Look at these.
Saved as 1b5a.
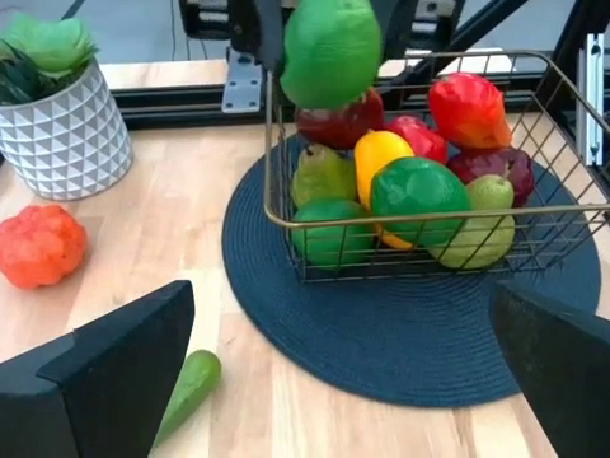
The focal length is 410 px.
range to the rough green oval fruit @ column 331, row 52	7.4 in
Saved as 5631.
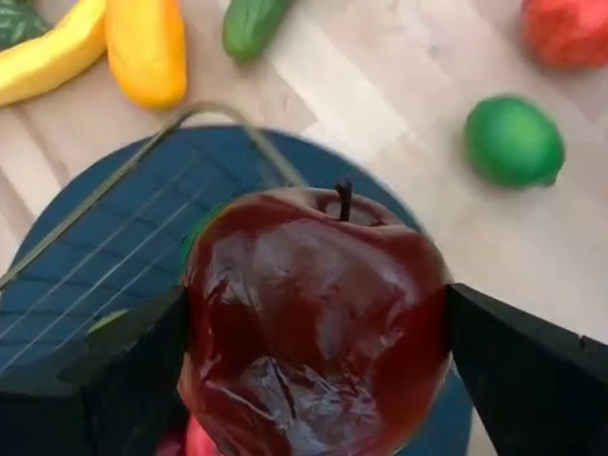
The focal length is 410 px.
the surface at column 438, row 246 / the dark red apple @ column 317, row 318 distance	8.9 in
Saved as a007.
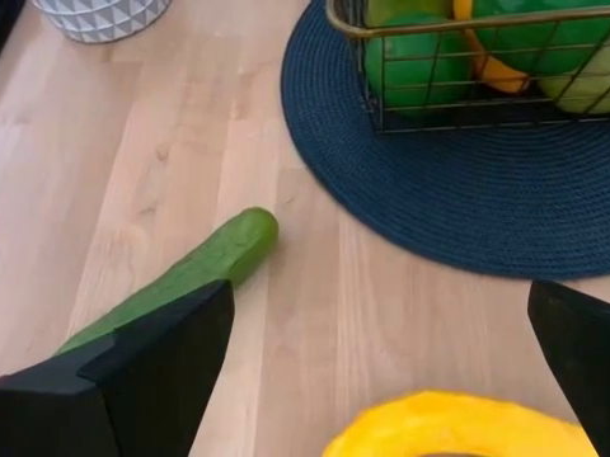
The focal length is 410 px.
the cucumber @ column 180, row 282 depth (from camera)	10.1 in
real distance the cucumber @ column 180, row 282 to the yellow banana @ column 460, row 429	7.0 in
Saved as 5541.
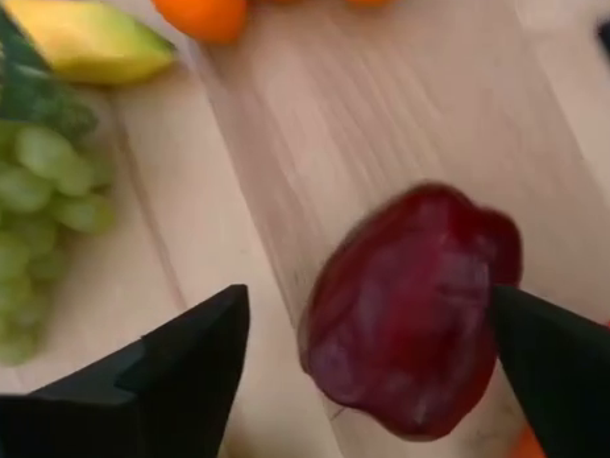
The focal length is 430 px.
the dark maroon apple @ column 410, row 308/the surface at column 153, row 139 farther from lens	the surface at column 153, row 139
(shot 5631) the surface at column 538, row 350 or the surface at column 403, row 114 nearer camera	the surface at column 538, row 350
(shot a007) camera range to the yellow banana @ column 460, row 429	7.8 in
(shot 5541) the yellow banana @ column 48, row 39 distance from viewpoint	7.1 in
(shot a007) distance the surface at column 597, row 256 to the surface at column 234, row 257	9.1 in
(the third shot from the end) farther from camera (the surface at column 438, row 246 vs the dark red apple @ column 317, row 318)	the surface at column 438, row 246
